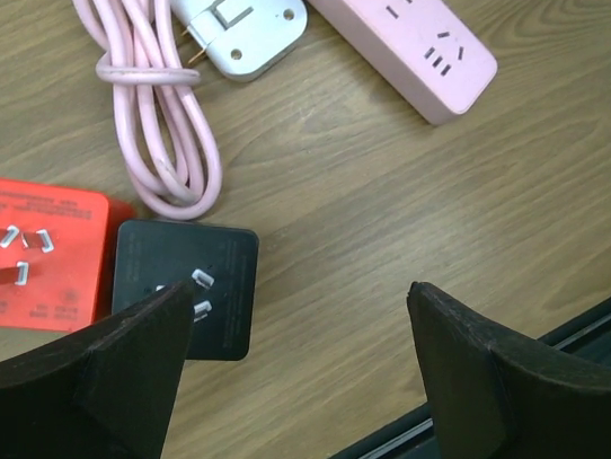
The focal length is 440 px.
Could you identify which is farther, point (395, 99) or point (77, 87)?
point (395, 99)

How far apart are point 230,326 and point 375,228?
11.4 centimetres

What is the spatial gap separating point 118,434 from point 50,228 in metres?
0.112

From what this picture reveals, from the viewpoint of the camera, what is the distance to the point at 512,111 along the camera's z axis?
275 millimetres

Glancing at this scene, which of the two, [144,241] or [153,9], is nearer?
[144,241]

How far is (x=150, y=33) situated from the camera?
211 millimetres

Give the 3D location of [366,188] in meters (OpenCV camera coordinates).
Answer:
(0.037, -0.024, 0.262)

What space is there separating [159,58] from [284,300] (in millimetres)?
142

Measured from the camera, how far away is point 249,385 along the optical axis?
0.832 feet

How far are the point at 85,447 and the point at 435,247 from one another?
22.6cm

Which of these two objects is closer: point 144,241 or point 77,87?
point 144,241

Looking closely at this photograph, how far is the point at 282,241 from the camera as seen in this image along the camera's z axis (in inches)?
10.03

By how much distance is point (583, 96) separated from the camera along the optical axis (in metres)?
0.283

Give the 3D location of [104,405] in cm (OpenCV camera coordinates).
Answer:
(-4.1, 3.5, 8.8)

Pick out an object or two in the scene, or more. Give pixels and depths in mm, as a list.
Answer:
- orange adapter (27,253): 176 mm
- black plug adapter (227,254): 187 mm
- white plug (236,16): 232 mm

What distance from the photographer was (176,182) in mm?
212

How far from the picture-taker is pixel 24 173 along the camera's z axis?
0.764ft

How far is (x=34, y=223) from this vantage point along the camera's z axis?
17.6cm
